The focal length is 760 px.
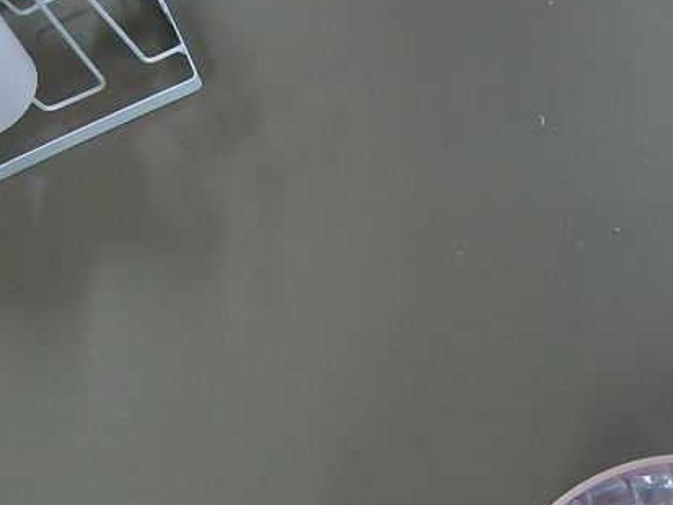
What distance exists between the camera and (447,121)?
48.8 centimetres

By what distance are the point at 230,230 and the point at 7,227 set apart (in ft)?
0.472

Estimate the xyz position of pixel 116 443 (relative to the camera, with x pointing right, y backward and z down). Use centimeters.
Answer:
(-12.9, -45.1, 11.2)

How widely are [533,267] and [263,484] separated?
20.5 cm

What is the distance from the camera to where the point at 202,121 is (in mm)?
501

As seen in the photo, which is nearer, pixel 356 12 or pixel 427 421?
pixel 427 421

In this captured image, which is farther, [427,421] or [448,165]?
[448,165]

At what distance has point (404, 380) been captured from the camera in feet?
1.469

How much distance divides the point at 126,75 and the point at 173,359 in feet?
0.632

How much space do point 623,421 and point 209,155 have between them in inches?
11.86

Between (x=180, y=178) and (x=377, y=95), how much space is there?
0.139 meters

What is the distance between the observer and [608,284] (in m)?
0.453

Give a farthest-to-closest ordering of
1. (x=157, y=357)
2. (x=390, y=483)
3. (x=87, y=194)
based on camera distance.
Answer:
(x=87, y=194)
(x=157, y=357)
(x=390, y=483)

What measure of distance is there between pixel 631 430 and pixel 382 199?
201mm

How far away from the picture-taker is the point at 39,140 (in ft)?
1.644

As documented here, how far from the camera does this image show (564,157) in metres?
0.476

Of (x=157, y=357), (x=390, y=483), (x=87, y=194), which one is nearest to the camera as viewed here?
(x=390, y=483)

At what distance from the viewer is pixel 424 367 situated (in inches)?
17.67

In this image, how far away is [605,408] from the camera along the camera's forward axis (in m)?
0.435

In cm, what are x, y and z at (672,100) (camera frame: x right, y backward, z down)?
(21.6, -48.0, -9.8)

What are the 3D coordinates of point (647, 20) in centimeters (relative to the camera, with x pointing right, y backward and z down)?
(20.7, -49.6, -15.4)

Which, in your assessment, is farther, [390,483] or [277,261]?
[277,261]

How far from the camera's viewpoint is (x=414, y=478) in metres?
0.433
